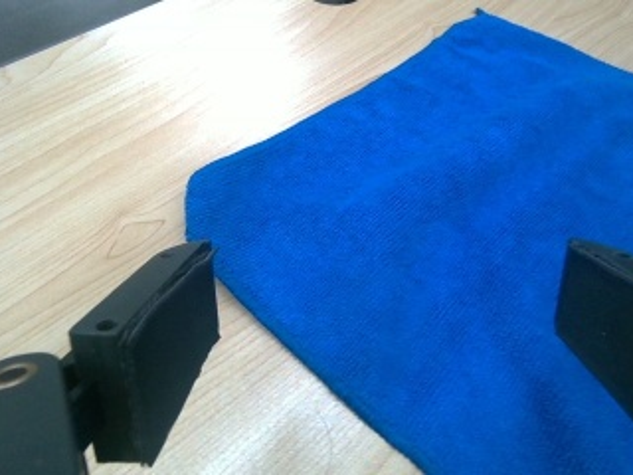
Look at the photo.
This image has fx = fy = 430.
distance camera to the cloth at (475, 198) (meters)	0.223
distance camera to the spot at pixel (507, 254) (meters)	0.204
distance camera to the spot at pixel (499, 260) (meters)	0.202
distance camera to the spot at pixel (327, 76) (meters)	0.288
